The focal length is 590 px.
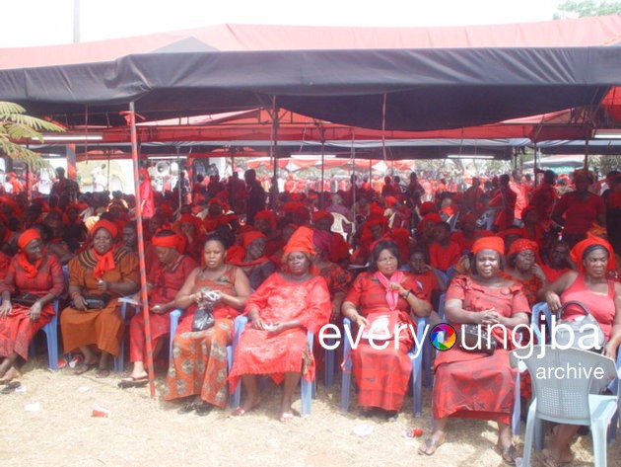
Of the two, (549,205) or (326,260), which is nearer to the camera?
(326,260)

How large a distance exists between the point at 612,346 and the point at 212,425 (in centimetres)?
269

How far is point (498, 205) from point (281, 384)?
7384 mm

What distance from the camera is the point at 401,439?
389cm

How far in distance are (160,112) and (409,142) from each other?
6.49m

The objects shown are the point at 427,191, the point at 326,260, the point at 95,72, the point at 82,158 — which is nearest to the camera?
the point at 95,72

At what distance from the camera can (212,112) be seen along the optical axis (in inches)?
283

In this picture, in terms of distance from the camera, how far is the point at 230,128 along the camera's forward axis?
9828 millimetres

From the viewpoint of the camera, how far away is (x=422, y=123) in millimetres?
6902

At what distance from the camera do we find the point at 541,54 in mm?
3809

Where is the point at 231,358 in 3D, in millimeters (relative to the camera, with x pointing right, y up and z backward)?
(-593, -935, -4383)

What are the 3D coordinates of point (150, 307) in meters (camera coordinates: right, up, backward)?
(-1.36, -0.63, -4.98)

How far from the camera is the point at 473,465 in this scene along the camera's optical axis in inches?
140

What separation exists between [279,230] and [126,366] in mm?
2320

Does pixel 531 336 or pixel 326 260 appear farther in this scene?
pixel 326 260

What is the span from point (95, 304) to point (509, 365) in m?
3.45

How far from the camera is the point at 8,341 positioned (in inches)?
194

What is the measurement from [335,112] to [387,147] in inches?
322

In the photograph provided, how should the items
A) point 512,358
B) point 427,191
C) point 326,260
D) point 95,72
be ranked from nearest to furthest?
point 512,358
point 95,72
point 326,260
point 427,191

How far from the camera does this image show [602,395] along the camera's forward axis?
3215mm

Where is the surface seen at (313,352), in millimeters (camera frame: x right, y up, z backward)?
(27, -950, -4672)

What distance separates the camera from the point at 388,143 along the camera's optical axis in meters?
12.8

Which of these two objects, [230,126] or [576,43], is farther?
[230,126]
